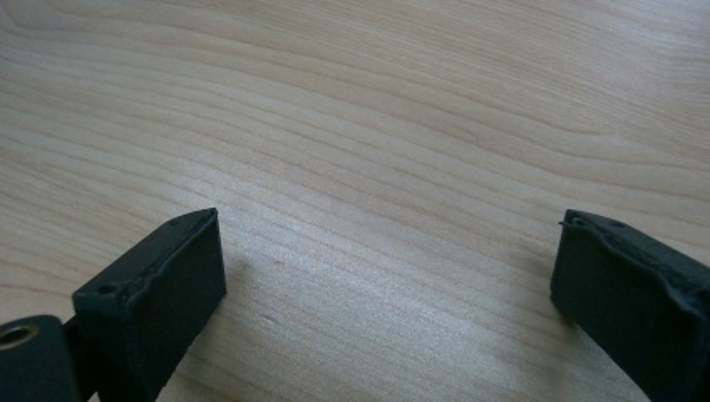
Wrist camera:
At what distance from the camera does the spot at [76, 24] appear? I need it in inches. about 5.8 in
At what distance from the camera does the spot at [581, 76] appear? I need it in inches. about 5.2 in
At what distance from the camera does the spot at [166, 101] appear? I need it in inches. about 5.1 in
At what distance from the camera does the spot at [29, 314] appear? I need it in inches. about 3.8 in
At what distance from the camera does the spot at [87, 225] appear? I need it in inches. about 4.2 in
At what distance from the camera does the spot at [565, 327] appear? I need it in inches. about 3.7 in
